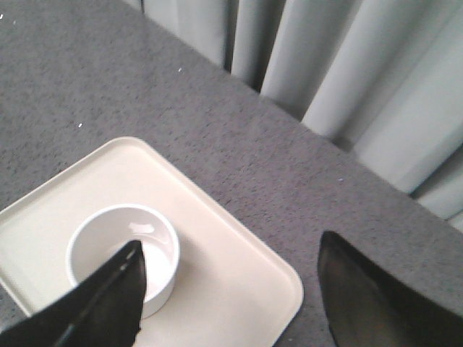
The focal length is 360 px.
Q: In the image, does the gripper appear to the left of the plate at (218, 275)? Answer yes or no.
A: No.
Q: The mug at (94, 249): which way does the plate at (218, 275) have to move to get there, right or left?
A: Left.
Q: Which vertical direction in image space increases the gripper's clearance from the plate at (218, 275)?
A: Up.
